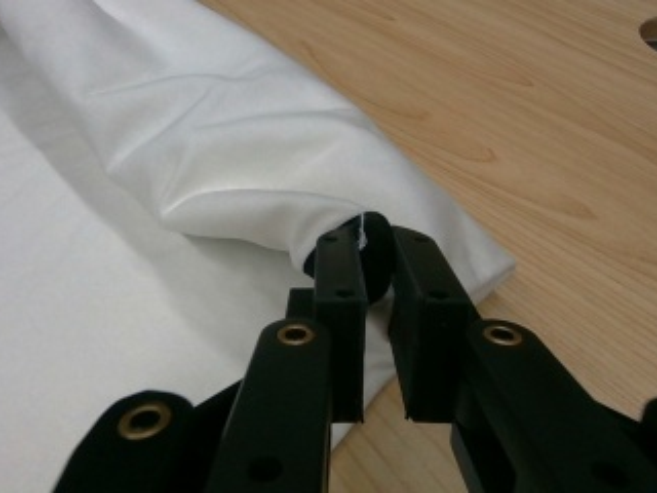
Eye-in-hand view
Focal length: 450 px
Along the camera's viewing axis, the spot at pixel (501, 218) is 19.4 cm out.
The distance between the lens and the spot at pixel (194, 179) is 14.1 cm.
From where the picture was taken, the spot at pixel (569, 64) is about 25.5 cm away.
Judging by eye, the spot at pixel (29, 103) is 24.1 cm from the camera.
Seen from the camera, the spot at pixel (389, 469) lies at a depth of 14.0 cm.
